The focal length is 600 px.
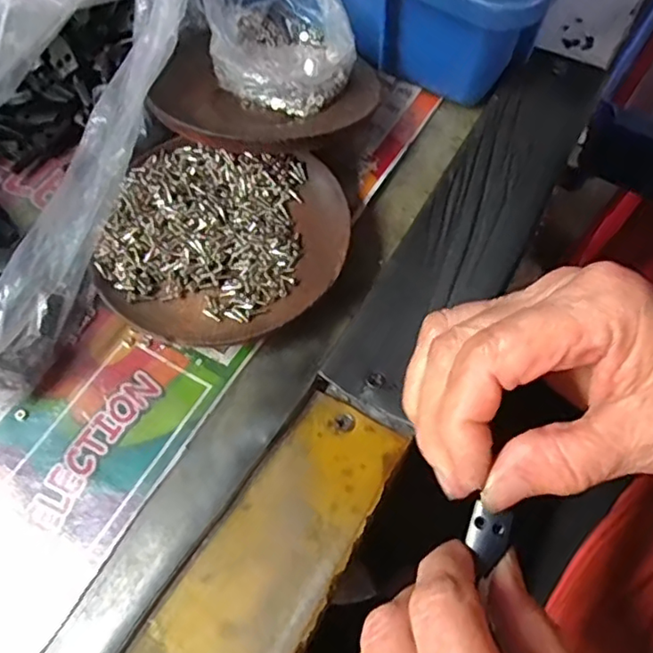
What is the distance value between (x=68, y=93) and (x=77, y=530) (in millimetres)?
216

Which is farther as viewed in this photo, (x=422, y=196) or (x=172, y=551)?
(x=422, y=196)

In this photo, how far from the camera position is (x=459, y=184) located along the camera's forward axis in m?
0.292

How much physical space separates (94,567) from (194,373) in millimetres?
83

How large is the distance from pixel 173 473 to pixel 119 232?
10.8 centimetres

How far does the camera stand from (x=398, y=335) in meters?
0.258

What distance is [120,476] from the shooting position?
242 millimetres

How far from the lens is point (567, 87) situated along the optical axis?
1.049 ft

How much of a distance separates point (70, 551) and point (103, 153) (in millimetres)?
166

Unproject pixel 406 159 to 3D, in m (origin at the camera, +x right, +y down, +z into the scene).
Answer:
(0.042, -0.086, 0.310)

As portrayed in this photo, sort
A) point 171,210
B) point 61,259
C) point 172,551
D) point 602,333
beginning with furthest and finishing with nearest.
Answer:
point 171,210 → point 61,259 → point 172,551 → point 602,333

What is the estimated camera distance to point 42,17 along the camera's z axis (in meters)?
0.295

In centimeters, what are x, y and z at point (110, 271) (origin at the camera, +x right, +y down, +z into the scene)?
(-9.5, -2.4, 26.8)

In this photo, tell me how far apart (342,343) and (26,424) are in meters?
0.136

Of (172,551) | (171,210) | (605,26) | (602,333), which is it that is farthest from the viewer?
(605,26)

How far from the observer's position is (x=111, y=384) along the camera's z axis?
26.2 centimetres

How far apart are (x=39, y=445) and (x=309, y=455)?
11.1 cm

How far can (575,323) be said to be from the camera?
17.4 cm

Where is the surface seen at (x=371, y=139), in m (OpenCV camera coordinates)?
(0.024, -0.098, 0.316)

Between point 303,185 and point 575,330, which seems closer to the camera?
point 575,330

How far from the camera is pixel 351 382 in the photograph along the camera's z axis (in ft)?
0.817

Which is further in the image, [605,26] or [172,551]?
[605,26]

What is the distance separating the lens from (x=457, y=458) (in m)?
0.186
